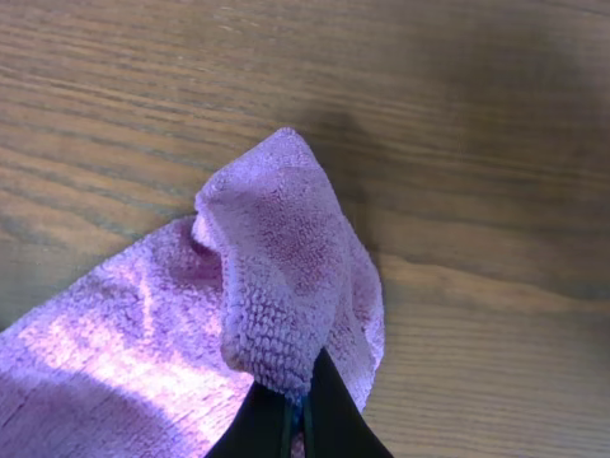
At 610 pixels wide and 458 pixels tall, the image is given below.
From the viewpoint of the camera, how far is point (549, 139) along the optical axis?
0.249 metres

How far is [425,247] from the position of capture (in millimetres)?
236

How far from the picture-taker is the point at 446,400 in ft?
0.748

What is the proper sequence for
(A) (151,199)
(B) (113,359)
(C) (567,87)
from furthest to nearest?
(C) (567,87)
(A) (151,199)
(B) (113,359)

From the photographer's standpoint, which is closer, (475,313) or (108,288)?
(108,288)

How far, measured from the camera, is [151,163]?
0.745 ft

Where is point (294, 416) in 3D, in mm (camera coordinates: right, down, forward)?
(-2, 30, 66)

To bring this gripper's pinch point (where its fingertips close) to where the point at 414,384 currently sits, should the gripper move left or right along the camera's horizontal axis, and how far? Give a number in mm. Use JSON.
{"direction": "right", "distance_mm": 63}

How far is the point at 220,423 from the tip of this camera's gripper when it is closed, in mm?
130

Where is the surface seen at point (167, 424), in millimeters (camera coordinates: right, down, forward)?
(-70, 99, 206)

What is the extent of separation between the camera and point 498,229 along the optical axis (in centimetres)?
24.0

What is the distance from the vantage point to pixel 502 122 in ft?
0.812

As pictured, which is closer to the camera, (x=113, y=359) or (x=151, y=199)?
(x=113, y=359)

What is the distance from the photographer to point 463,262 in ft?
0.776

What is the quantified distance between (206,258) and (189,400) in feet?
0.233

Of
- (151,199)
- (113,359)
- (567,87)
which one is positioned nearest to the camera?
(113,359)

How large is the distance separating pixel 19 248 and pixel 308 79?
7.31 inches

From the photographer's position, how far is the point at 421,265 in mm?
234

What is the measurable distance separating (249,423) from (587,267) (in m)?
0.249

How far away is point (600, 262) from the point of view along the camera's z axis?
0.799 ft

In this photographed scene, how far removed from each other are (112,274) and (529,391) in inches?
9.25

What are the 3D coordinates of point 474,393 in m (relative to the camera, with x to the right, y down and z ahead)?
(0.093, 0.091, 0.230)

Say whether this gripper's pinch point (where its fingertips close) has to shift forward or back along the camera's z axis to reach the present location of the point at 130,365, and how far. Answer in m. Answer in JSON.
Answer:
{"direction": "forward", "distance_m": 0.107}

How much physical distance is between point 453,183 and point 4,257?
0.827ft

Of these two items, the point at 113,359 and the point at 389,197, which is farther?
the point at 389,197

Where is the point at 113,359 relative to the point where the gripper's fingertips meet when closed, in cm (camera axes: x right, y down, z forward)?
(-9.2, 3.0, 10.6)

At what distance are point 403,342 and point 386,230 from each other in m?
0.062
